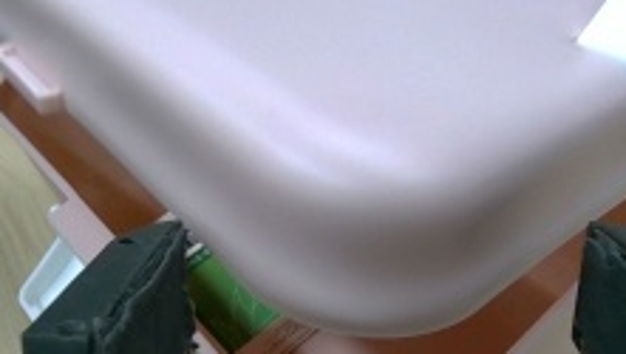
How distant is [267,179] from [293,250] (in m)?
0.01

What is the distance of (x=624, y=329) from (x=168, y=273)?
0.214 feet

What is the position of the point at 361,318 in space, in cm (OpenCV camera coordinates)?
(0.9, 2.5, 10.8)

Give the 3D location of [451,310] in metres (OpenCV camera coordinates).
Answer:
(0.025, 0.024, 0.111)

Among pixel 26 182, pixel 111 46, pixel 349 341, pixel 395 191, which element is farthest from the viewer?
pixel 26 182

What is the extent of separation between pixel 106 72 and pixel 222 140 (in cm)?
4.5

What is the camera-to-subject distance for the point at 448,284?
0.11 meters

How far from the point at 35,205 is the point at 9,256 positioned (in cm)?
4.1

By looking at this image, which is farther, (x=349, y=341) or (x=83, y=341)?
(x=349, y=341)

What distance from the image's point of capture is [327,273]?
0.353 ft

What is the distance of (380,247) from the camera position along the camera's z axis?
0.340 ft

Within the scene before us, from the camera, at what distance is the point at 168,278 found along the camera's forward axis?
0.09 metres

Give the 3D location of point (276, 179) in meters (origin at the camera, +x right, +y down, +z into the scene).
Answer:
(-0.006, 0.001, 0.109)

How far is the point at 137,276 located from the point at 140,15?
85mm

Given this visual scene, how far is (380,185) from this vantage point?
10.3 centimetres

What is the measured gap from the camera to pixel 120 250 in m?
0.09

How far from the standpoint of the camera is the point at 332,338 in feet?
0.92

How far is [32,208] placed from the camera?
382 mm

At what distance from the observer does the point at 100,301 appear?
0.07m

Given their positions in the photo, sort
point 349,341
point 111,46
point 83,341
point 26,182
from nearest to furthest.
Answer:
point 83,341
point 111,46
point 349,341
point 26,182

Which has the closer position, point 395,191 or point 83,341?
point 83,341

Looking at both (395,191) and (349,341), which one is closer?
(395,191)

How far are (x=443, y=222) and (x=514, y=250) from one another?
0.041ft
